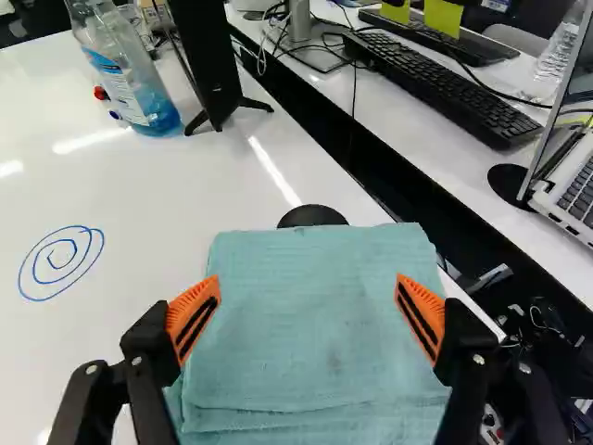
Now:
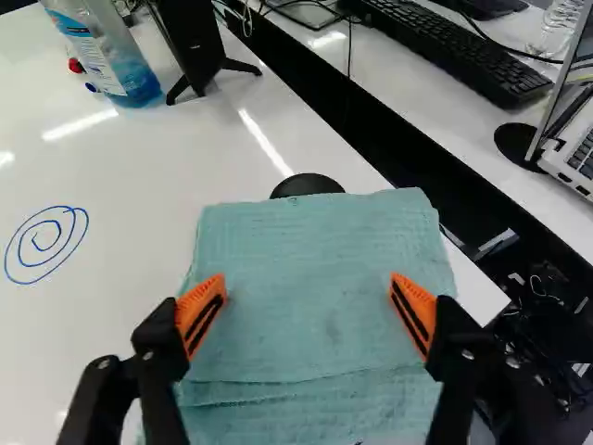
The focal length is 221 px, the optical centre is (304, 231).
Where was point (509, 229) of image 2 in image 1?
[503, 264]
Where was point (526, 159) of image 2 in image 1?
[518, 199]
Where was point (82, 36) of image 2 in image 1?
[112, 73]
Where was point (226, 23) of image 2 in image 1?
[242, 62]
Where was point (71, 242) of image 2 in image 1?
[86, 261]
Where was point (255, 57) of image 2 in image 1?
[267, 94]
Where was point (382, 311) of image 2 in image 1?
[382, 343]
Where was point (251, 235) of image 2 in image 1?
[259, 262]
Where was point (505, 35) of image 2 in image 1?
[498, 82]
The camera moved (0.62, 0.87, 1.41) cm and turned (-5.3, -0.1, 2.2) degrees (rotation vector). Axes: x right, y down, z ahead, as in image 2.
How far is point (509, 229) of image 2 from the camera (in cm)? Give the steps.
Same point in image 1: (503, 264)
Lens distortion: small
Without the rotation = (503, 264) rotated by (5.3, 0.1, -2.2) degrees = (503, 236)
Parallax in y = 236 - 229 = 7 px, too small to triangulate
Depth ≈ 24.9 cm
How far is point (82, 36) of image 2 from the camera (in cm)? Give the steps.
Same point in image 1: (112, 73)
Lens distortion: too large to triangulate
Depth ≈ 24.4 cm
